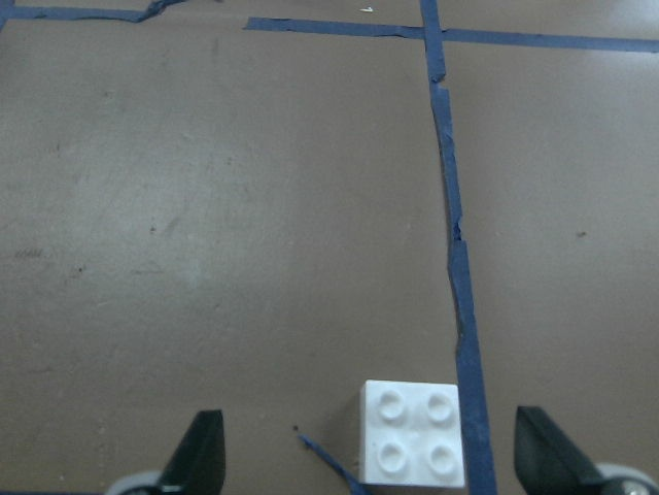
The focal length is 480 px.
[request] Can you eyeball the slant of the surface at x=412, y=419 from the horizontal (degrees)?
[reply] 1°
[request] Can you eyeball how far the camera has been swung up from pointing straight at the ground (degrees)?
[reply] 26°
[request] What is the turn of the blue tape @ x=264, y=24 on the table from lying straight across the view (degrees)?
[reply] 1°
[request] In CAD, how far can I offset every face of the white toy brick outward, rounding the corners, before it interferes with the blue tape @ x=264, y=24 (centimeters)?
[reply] 19.6 cm
